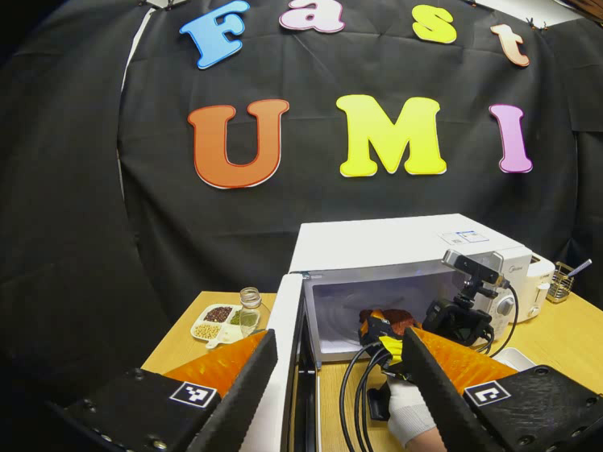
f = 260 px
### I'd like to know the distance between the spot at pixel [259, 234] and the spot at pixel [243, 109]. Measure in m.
The estimated distance from the spot at pixel [243, 109] to the spot at pixel [259, 234] is 0.404 metres.

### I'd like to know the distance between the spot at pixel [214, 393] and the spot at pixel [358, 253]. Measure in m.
The estimated distance from the spot at pixel [358, 253] to the spot at pixel [214, 393] is 0.317 metres.

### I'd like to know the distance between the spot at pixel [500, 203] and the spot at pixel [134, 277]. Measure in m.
The estimated distance from the spot at pixel [134, 277] to the spot at pixel [500, 203] is 1.239 metres.

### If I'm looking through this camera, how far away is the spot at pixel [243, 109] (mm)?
The camera sees the spot at pixel [243, 109] at a depth of 656 millimetres.

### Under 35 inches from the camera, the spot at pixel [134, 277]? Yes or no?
yes

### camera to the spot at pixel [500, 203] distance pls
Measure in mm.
From where the picture was taken, the spot at pixel [500, 203] is about 686 millimetres away.

